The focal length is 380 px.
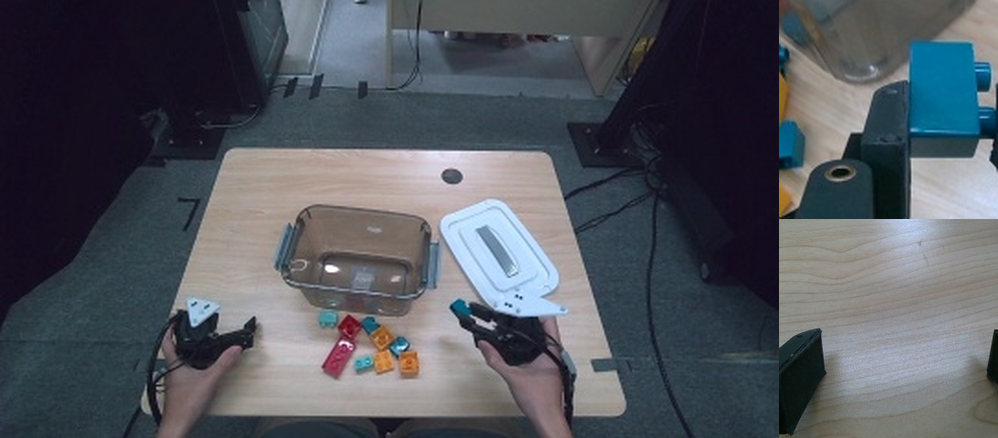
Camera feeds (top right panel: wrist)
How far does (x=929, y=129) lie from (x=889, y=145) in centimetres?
2.3

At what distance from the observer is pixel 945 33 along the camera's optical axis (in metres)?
0.248

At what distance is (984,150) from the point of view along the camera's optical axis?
0.198m

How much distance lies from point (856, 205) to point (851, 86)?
0.180 meters

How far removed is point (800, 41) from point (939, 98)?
0.486ft

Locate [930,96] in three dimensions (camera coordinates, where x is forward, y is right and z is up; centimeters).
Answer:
(10.0, 1.1, 0.4)

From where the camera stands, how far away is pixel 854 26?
188mm

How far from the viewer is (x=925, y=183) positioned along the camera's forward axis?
195 mm

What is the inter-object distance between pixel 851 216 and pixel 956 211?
134 millimetres

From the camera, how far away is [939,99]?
9.9 cm

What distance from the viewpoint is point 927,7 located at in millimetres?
214

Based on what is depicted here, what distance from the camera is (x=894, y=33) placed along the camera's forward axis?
20.9 centimetres

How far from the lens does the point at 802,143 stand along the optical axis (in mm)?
218

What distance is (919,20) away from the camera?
217 millimetres

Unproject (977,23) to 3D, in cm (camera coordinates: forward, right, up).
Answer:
(24.8, 6.0, 5.8)

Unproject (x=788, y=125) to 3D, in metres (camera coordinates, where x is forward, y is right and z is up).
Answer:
(0.213, -0.054, -0.009)
